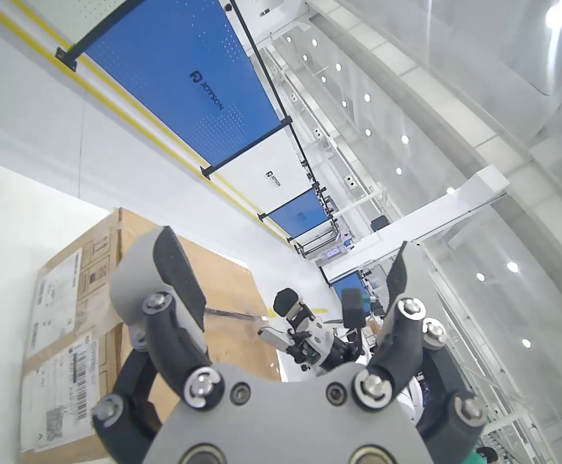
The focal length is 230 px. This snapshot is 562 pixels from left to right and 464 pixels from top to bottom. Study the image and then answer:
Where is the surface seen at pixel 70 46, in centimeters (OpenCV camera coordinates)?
(-139.0, -121.9, 140.7)

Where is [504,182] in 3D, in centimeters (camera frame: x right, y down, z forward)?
(554.3, -124.7, 518.2)

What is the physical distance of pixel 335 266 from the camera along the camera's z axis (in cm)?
706.1

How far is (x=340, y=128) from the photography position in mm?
9205

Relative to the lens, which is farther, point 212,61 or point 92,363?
point 212,61

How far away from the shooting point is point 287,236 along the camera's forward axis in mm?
4999

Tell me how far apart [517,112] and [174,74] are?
811.1cm

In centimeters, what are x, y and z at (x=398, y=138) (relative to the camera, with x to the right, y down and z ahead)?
(441.4, -356.0, 839.4)

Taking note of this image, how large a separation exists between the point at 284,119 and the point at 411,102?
297.21 inches

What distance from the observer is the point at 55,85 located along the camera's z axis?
4.141ft

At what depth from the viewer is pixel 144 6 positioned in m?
1.376

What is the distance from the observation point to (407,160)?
838.3cm

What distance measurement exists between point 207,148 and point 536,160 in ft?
25.515

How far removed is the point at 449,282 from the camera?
24.359 ft

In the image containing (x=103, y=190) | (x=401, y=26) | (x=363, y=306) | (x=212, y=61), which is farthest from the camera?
(x=401, y=26)

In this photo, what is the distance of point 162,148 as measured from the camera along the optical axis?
6.821 feet

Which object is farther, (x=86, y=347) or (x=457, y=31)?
(x=457, y=31)

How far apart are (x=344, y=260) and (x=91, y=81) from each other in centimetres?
665.8

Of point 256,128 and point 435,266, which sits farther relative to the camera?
point 435,266

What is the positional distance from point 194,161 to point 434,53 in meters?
8.650

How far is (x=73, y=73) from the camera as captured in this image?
4.713ft

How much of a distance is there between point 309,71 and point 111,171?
1073.6 cm

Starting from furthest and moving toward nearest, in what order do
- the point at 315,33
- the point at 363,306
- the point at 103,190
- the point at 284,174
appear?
the point at 315,33 > the point at 284,174 > the point at 103,190 > the point at 363,306
